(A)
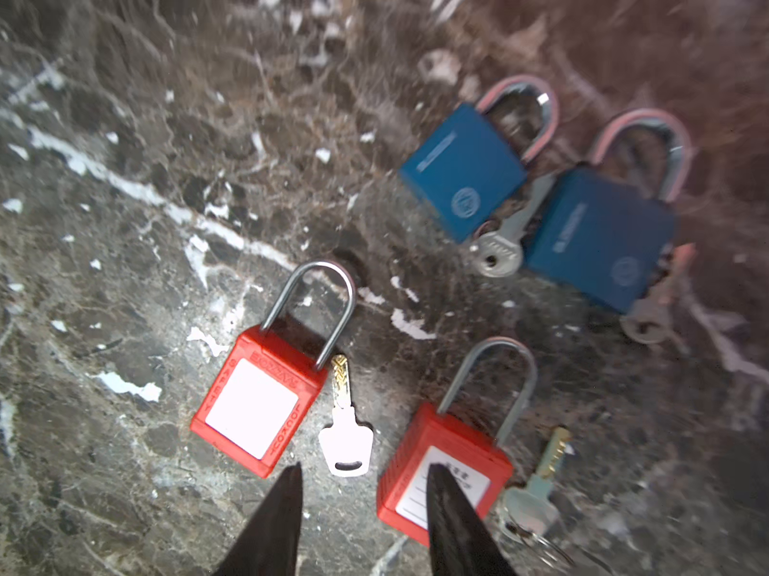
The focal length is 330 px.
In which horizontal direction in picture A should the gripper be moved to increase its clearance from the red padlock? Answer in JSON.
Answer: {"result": "right"}
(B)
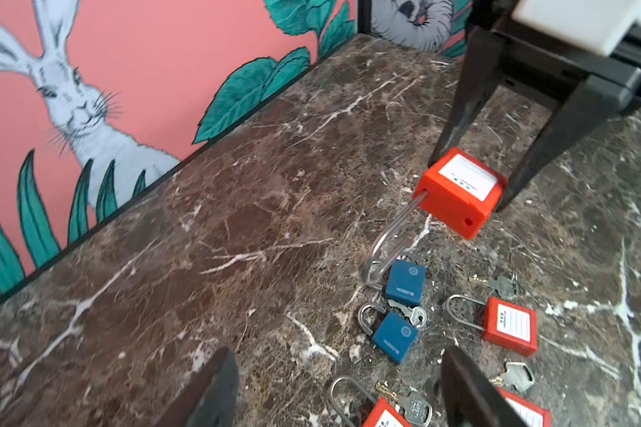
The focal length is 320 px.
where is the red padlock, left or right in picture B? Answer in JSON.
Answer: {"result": "right"}
